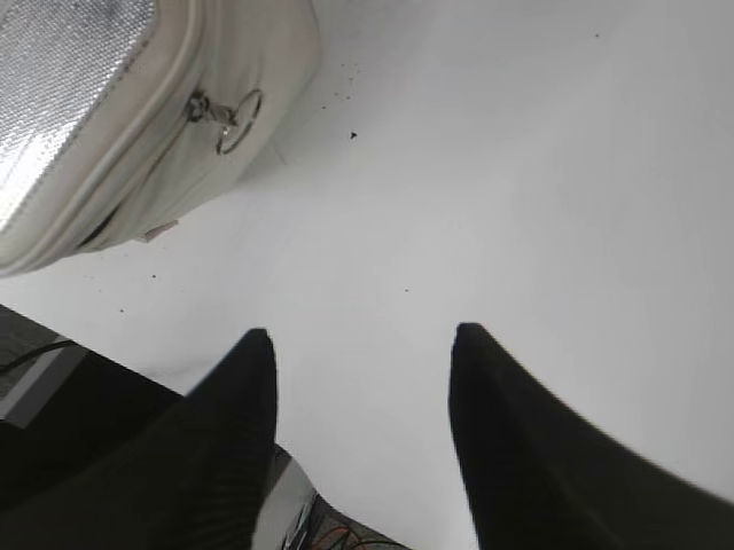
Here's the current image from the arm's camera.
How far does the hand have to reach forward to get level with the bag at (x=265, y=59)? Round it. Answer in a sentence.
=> The fingertips would draw even with the bag at (x=265, y=59) after a forward move of 6 inches.
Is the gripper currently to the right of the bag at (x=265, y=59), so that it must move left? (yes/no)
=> yes
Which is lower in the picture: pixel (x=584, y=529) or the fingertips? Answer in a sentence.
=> In the picture, pixel (x=584, y=529) appears lower than the fingertips.
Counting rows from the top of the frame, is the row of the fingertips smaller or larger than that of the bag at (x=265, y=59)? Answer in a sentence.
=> The row number is larger for the fingertips.
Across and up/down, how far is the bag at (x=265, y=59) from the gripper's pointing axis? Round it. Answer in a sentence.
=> The sideways and vertical offset from the gripper's axis to the bag at (x=265, y=59) is 2 inches left and 2 inches up.
